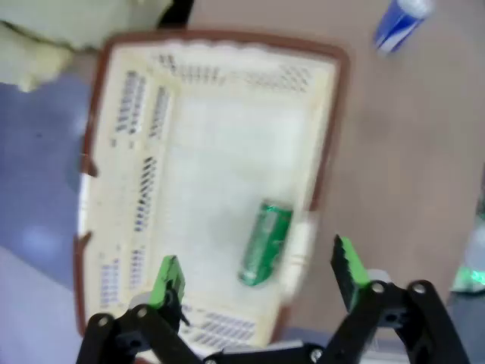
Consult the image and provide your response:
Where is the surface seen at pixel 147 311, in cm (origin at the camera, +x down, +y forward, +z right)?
(4.9, 9.5, -3.7)

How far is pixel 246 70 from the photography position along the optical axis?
0.302 metres

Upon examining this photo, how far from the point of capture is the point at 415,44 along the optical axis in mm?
366

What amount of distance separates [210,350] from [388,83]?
0.491 m

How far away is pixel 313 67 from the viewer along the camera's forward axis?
233 millimetres

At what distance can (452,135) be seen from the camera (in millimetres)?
371

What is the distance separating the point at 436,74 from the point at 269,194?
1.200 feet

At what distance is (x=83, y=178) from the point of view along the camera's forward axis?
0.266 m

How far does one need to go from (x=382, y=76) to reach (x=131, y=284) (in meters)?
0.539

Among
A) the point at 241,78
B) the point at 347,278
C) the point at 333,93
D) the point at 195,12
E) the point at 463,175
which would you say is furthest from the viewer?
the point at 195,12

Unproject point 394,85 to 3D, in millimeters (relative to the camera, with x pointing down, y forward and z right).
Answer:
(-164, 384, 247)

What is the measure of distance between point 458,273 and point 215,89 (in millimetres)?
552

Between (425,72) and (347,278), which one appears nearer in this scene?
(347,278)

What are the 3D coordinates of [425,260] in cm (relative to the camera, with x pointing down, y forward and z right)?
(13.1, 39.8, 32.1)

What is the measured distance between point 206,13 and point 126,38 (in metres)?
0.240

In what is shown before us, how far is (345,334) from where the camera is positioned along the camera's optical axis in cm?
7.4

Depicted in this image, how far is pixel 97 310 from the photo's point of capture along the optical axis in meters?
0.315

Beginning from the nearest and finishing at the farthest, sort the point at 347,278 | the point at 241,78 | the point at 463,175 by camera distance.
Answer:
the point at 347,278, the point at 241,78, the point at 463,175

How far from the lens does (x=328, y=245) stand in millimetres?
428

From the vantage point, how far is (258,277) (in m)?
0.401

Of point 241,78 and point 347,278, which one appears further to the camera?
point 241,78

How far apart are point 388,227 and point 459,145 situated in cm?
19.8

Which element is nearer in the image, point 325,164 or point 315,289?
point 325,164
